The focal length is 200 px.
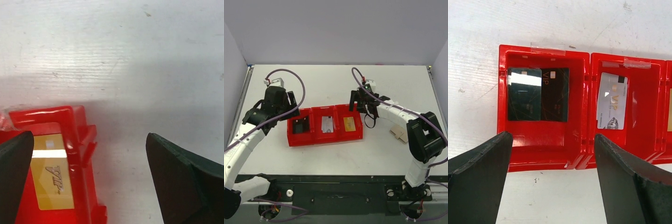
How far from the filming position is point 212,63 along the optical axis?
0.615 ft

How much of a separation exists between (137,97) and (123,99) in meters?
0.013

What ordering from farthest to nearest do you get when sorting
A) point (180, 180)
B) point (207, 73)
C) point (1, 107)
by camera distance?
point (1, 107), point (207, 73), point (180, 180)

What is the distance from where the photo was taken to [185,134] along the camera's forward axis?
20.0 cm

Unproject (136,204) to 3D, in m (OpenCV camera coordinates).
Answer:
(0.026, 0.098, 0.217)

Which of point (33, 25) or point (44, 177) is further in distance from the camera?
point (44, 177)

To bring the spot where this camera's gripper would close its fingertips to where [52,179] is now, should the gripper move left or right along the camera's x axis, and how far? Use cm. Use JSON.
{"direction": "left", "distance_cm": 4.8}

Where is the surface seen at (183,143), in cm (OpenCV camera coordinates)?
(6.8, 3.0, 20.2)

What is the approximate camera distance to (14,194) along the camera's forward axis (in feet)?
0.352

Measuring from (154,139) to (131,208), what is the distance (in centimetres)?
12.0

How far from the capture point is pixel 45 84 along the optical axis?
0.202m

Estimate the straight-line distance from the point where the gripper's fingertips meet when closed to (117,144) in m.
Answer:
0.065

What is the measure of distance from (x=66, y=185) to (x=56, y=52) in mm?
141

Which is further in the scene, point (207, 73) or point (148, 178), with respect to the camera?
point (148, 178)

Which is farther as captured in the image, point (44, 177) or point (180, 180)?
point (44, 177)

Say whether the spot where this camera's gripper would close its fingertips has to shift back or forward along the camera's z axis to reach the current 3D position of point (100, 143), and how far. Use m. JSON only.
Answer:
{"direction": "forward", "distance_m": 0.060}

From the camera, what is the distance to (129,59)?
192 mm

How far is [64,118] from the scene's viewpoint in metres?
0.125

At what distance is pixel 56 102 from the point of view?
0.205 m

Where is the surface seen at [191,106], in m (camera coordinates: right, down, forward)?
(0.073, -0.005, 0.195)

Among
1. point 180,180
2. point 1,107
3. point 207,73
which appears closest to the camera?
point 180,180

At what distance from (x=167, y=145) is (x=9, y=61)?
0.580ft

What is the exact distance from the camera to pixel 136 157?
0.208 m

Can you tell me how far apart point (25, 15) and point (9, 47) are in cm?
3.5

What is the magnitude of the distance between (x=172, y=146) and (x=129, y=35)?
117 mm

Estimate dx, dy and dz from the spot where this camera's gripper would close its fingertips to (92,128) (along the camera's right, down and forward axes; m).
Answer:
(-0.002, -0.002, 0.049)

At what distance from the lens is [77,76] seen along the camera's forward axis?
199 mm
